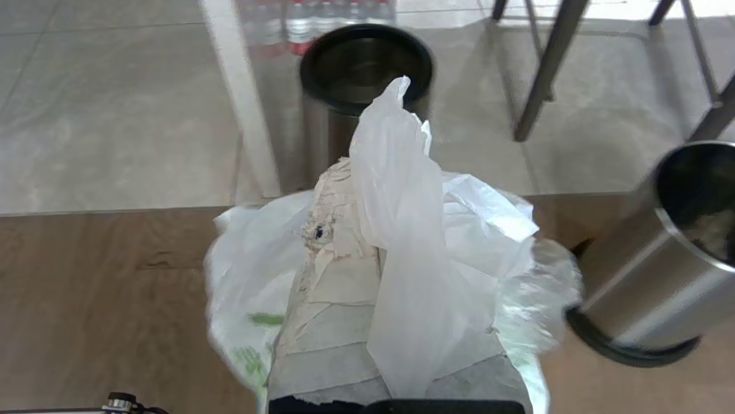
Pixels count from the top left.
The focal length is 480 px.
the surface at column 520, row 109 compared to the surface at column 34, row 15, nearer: The surface at column 520, row 109.
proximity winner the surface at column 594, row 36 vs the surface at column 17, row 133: The surface at column 17, row 133.
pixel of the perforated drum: Not in this picture.
